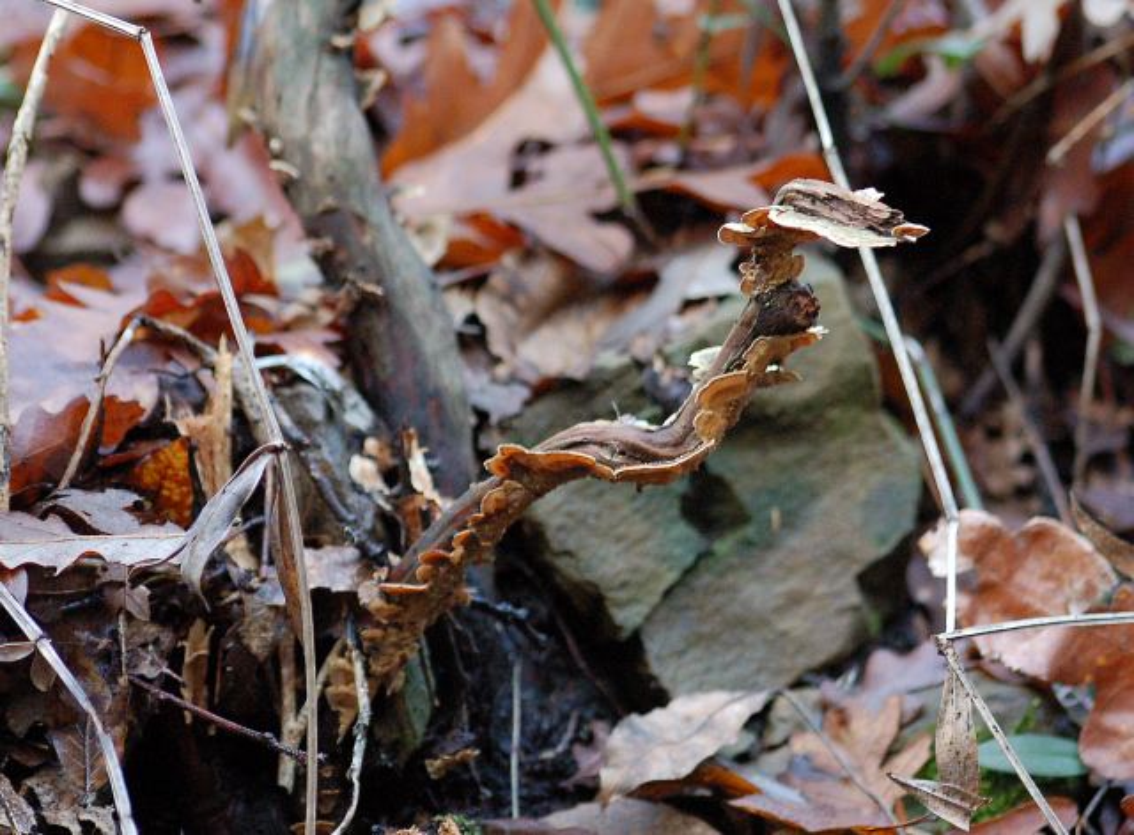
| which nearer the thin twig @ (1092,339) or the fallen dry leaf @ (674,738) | the fallen dry leaf |
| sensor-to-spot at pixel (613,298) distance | 51 centimeters |
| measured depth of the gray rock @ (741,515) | 46 centimeters |
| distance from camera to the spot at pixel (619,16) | 62 centimeters |
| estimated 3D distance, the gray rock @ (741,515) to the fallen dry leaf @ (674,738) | 11 centimeters |
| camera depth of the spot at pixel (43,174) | 63 centimeters |
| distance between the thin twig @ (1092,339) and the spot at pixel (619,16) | 30 centimeters |
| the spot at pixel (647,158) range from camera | 58 centimeters |
